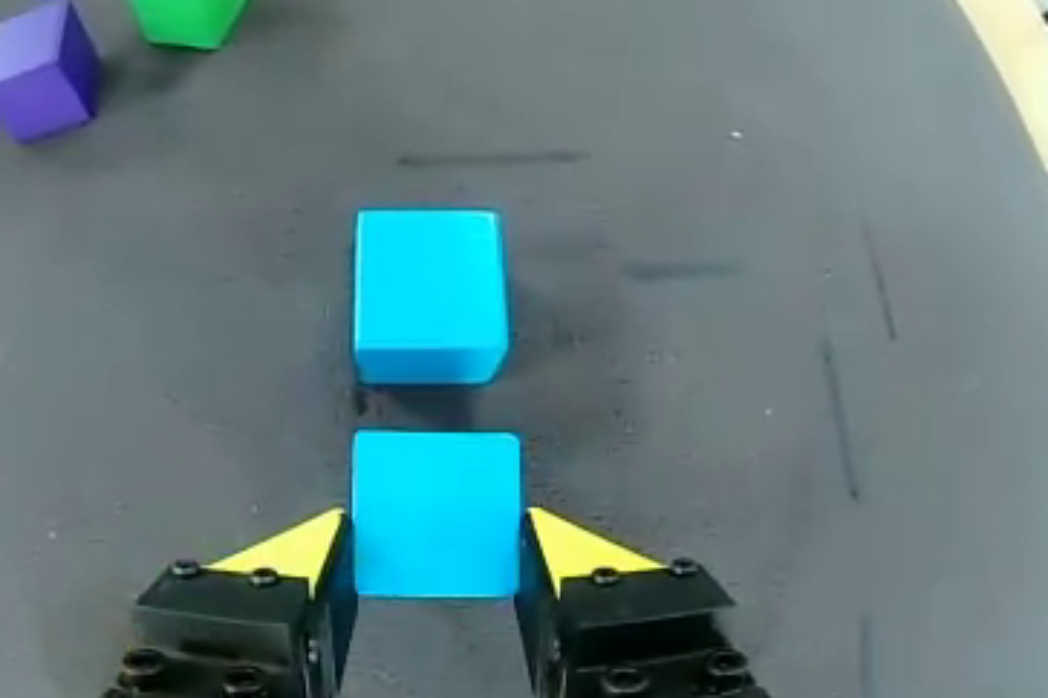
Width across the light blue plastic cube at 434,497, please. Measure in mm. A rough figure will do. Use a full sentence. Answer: The estimated width of the light blue plastic cube at 434,497 is 29 mm.
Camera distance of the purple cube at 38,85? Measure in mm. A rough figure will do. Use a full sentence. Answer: Measured from the camera, the purple cube at 38,85 is 141 mm away.
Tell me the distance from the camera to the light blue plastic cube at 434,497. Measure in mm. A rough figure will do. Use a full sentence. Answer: The estimated depth of the light blue plastic cube at 434,497 from the camera is 100 mm.
